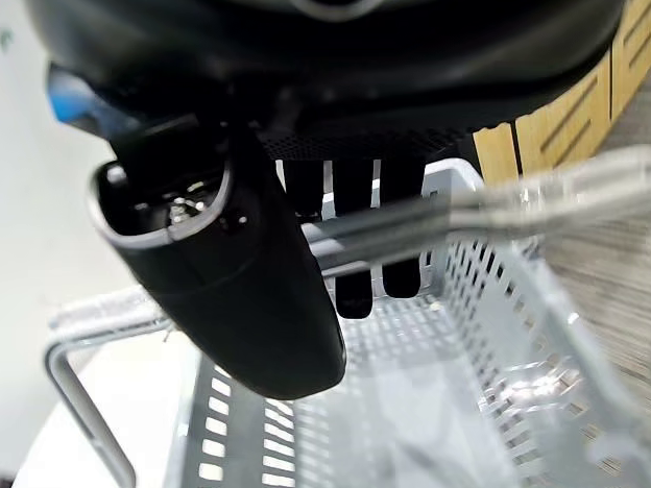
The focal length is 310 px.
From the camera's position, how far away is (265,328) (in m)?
0.066

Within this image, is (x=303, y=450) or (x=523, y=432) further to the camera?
(x=303, y=450)

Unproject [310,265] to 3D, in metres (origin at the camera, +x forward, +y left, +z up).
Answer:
(0.069, 0.003, -0.005)

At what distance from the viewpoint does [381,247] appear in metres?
0.108

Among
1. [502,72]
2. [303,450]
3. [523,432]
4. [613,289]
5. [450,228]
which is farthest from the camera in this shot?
[613,289]

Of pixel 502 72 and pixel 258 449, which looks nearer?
pixel 502 72

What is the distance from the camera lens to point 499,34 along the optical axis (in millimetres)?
44

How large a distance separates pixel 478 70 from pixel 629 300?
867mm

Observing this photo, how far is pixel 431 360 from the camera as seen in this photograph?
370mm

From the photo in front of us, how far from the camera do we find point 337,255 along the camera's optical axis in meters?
0.106

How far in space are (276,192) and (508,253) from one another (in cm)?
22.9

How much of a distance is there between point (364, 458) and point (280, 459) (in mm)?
89

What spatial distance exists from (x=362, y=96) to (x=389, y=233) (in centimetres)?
6.1

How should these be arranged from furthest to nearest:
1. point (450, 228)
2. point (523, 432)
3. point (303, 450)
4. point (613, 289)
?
1. point (613, 289)
2. point (303, 450)
3. point (523, 432)
4. point (450, 228)

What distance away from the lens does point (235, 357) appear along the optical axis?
69 millimetres

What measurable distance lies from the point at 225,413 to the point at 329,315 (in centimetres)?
23.9

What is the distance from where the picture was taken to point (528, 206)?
0.113 meters

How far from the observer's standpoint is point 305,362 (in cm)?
7.6

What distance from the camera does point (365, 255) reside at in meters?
0.108

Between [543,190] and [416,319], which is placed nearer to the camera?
[543,190]

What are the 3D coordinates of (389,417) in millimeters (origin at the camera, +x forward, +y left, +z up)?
(344, -72, -194)

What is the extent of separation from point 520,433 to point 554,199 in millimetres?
247

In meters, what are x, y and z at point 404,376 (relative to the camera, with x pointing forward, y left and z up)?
(0.368, -0.094, -0.159)
